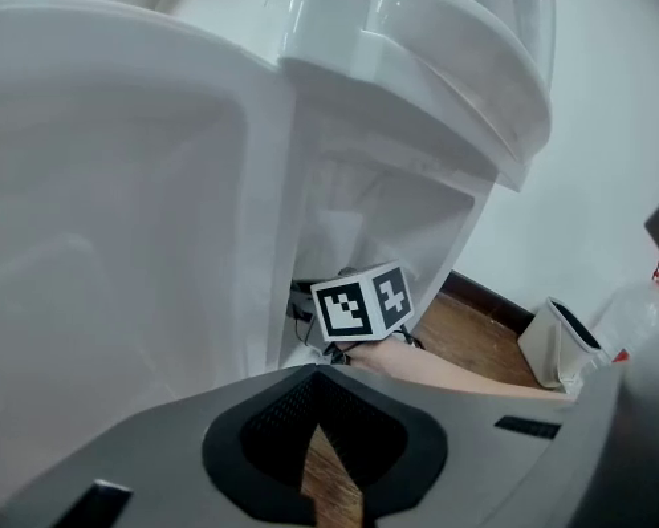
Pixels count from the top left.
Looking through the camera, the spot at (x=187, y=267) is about 3.1 in away.
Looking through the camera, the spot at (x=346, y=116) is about 3.8 in away.
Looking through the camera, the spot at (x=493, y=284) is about 24.6 in away.
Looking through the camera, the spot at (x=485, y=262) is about 24.5 in away.
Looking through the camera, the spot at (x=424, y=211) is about 11.7 in away.
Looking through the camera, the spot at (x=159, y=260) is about 2.7 in away.
